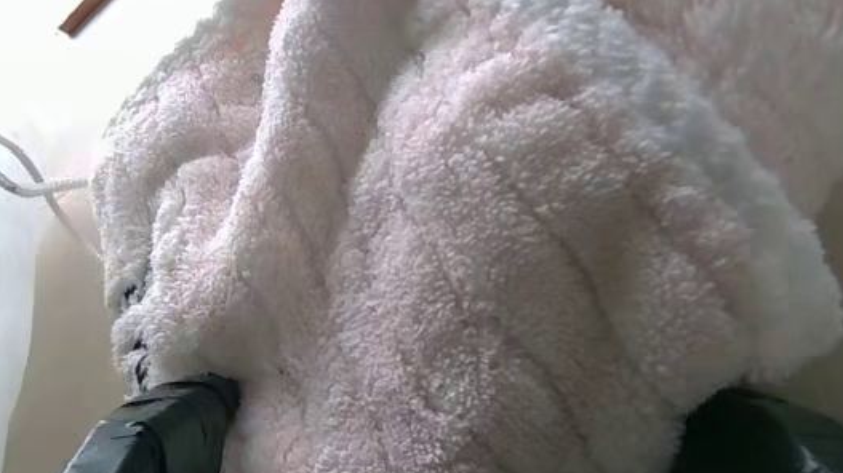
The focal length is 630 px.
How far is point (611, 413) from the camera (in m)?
0.07
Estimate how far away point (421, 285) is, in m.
0.08
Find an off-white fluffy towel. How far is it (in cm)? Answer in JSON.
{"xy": [477, 202], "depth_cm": 7.3}
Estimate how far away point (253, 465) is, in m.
0.09
